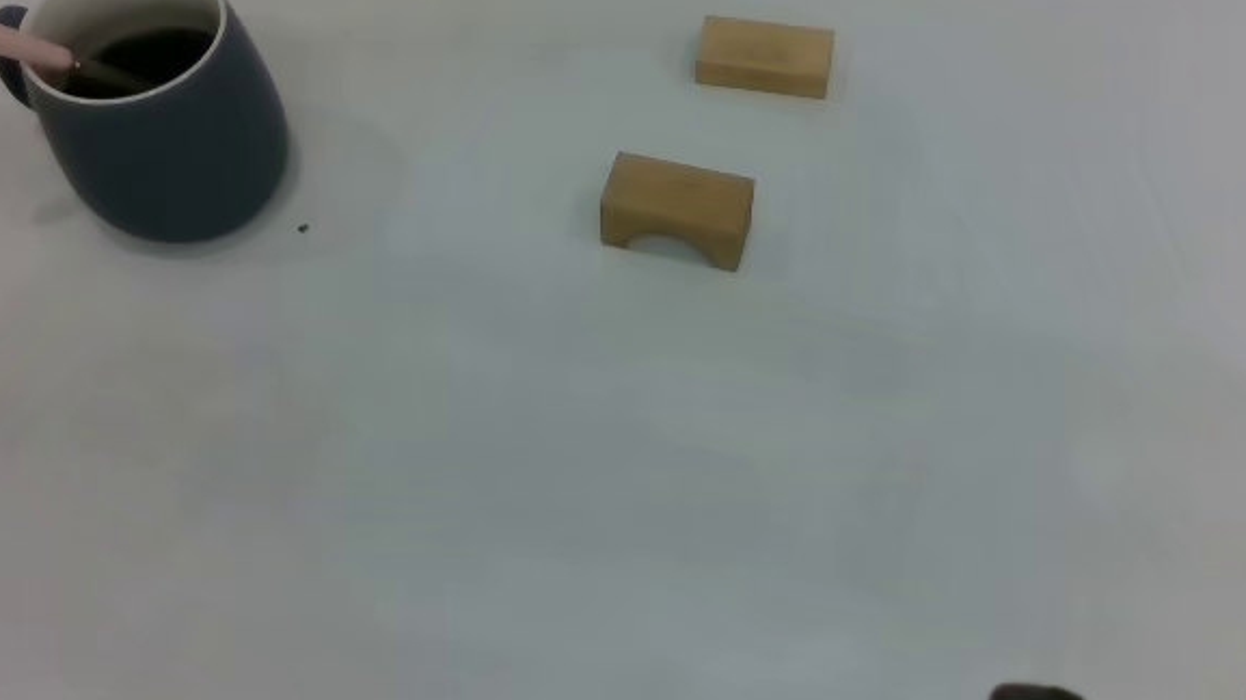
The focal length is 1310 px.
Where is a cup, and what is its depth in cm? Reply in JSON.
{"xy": [178, 163], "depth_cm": 50.2}
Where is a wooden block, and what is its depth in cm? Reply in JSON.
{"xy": [653, 199], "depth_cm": 53.7}
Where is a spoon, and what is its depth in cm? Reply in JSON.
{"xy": [5, 39], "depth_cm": 47.9}
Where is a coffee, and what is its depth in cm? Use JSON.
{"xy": [158, 55], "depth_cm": 52.3}
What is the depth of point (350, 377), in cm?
51.8
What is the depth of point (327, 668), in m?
0.463
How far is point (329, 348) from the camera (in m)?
0.523
